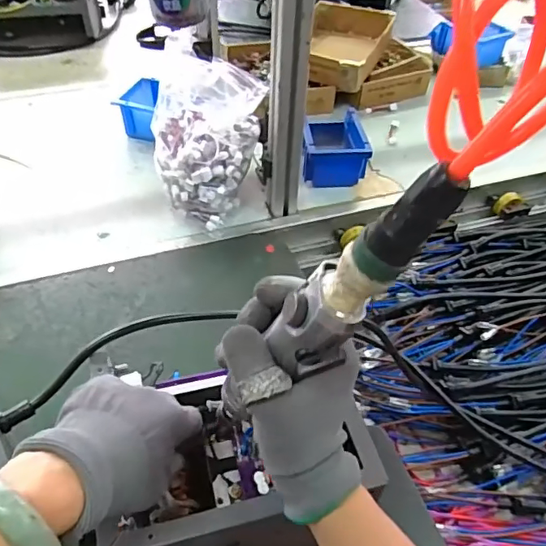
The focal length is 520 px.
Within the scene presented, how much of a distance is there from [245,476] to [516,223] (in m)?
0.707

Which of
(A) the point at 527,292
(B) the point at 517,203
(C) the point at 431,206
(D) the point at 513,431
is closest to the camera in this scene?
(C) the point at 431,206

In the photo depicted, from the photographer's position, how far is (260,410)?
11.84 inches

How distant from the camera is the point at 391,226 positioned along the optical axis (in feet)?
0.755

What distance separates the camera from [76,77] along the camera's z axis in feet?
3.820

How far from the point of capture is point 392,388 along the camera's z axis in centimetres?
68.0

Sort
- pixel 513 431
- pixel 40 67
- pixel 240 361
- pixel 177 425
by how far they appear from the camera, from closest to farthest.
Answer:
1. pixel 240 361
2. pixel 177 425
3. pixel 513 431
4. pixel 40 67

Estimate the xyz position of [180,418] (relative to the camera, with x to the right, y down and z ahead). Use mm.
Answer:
(-65, 102, 367)

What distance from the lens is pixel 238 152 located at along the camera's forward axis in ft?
2.440

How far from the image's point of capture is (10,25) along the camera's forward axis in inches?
46.80

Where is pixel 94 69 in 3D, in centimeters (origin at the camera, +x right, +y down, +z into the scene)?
(-40.1, -45.8, 117.9)

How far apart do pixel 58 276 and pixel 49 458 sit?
1.523 feet

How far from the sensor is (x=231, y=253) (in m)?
0.759

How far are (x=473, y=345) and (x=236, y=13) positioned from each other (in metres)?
1.219

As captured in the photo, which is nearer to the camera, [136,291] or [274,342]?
[274,342]

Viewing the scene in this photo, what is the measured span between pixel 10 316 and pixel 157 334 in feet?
0.638

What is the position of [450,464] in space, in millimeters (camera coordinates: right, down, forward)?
(213, 229, 628)

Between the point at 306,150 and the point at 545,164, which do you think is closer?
the point at 306,150

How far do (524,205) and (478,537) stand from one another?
565 millimetres

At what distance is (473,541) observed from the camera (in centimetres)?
55.5

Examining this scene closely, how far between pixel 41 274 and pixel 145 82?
1.379 feet

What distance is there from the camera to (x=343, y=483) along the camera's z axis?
0.321 meters

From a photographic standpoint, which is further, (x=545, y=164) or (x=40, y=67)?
(x=40, y=67)
